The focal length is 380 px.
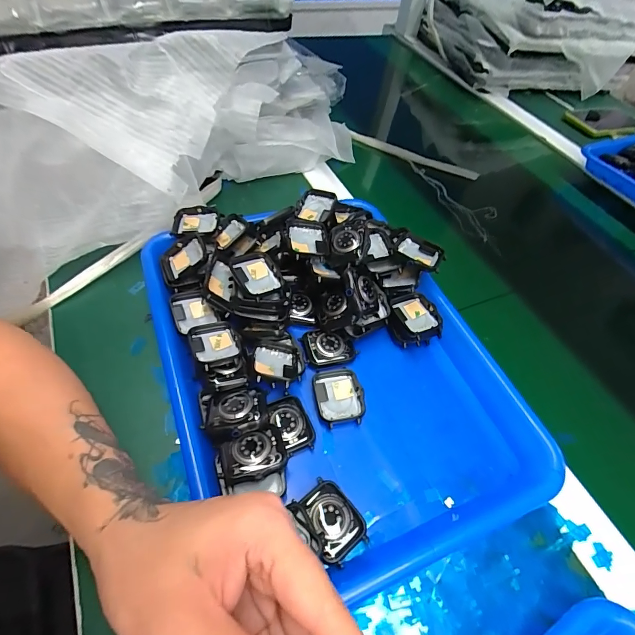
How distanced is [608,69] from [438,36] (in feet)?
1.048

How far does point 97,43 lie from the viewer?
321 millimetres

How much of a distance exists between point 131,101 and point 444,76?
2.145ft

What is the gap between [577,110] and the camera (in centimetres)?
73.8

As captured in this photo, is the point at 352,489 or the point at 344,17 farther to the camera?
the point at 344,17

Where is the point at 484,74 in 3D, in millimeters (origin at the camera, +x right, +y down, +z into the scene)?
(298, -432, 677)

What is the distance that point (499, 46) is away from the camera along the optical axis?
653 mm

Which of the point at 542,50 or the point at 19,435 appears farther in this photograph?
the point at 542,50

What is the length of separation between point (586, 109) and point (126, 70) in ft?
2.747

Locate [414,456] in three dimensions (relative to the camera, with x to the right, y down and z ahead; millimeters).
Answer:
(75, 108, 295)

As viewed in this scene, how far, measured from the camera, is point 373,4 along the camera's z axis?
4.137 ft

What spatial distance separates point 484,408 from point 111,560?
0.875 ft

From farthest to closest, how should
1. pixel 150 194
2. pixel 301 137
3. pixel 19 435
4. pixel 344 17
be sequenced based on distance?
1. pixel 344 17
2. pixel 301 137
3. pixel 150 194
4. pixel 19 435

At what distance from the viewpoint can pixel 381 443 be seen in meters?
0.297

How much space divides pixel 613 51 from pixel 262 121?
0.690 m

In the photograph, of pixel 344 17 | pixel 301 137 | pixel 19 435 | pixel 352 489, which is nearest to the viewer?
pixel 19 435

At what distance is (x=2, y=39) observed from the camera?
1.029 feet

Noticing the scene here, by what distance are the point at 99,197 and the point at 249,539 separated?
1.139ft

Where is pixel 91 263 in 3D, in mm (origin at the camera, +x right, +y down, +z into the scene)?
(-207, -49, 349)

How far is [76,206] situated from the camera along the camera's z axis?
37.2 centimetres

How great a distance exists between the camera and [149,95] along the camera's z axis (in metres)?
0.331

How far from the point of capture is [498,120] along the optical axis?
73.1 cm

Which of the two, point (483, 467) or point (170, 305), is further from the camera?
point (170, 305)
